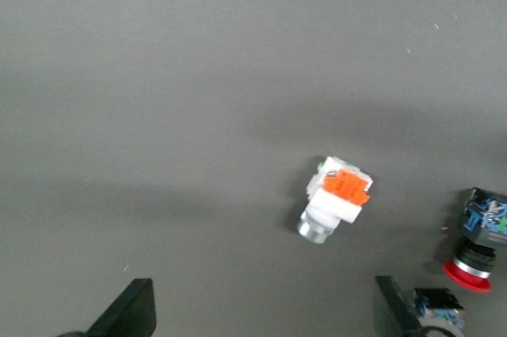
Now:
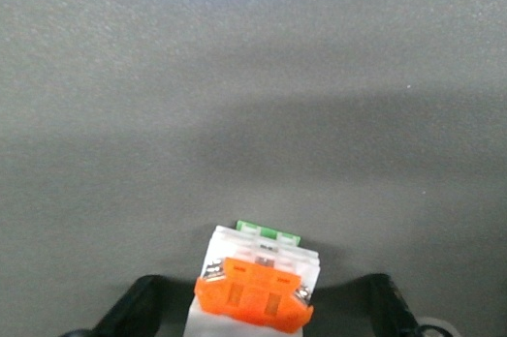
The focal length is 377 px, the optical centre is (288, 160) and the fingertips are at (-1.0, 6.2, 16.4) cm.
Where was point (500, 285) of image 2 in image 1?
[441, 206]
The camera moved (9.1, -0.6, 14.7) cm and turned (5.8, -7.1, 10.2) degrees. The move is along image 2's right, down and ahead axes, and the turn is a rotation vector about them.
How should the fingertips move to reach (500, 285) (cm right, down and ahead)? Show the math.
Match in image 1: (441, 206)
Lens distortion: small
Corrected for the turn = (441, 206) rotated by (-5.8, 7.1, -10.2) degrees = (511, 215)
Disparity in y = 215 - 285 = -70 px
Pixels from centre = 215 - 160 = 55 px
Depth = (focal length · move down - pixels from centre · move ahead) / disparity = (377 · (-0.6) - 55 · 14.7) / (-70) = (-226.2 - 808.5) / (-70) = -1034.7 / (-70) = 14.8 cm
Right of the camera = (x - centre x) · depth / focal length = (500 - 288) · 14.8 / 377 = 8.3 cm
Down from the camera = (y - centre y) · depth / focal length = (285 - 160) · 14.8 / 377 = 4.9 cm
Offset = (right, down, depth) - fingertips = (8.3, 4.9, 14.8) - (-1.0, 6.2, 16.4) = (9.3, -1.3, -1.6) cm
Between the fingers? no
